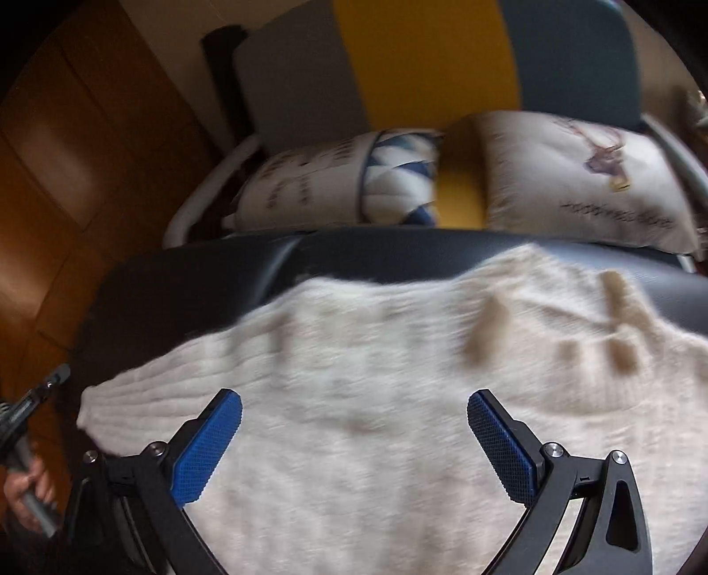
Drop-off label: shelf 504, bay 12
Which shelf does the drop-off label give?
Shelf 504
Next: the surface at [323, 410] or the surface at [547, 172], which is closer to the camera?
surface at [323, 410]
The surface at [405, 339] is how far from the cream knitted sweater @ [376, 376] (centimeters)? Digits only.
2.8
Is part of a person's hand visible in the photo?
Yes, it is.
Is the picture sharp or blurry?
The picture is somewhat blurry, with the fabric and printed text looking smeared.
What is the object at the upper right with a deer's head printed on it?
It is a white cushion.
What's the front-to-back distance from the surface at [405, 339] to the surface at [159, 218], relative to the camera (centimeters)? Digits only.
65.7
